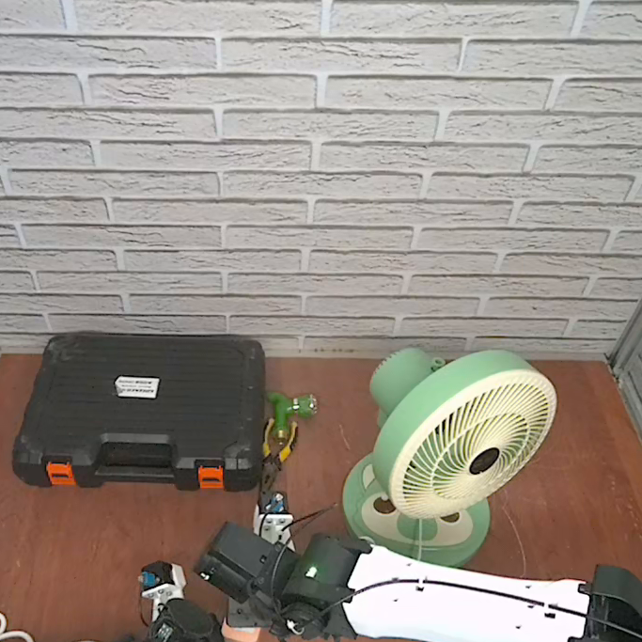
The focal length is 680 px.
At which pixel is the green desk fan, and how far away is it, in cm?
(450, 440), 76.9 cm
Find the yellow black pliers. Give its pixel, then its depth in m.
(273, 460), 1.071 m
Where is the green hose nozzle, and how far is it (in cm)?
(304, 407), 111.7 cm
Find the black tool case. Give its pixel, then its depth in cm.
(155, 410), 105.9 cm
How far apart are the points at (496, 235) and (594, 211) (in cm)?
14.6
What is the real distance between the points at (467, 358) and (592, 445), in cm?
46.4
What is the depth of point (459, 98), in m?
0.907
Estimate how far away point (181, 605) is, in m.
0.724
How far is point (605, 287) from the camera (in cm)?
115.0
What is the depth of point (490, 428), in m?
0.778
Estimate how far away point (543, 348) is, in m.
1.264
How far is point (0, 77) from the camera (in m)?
0.890
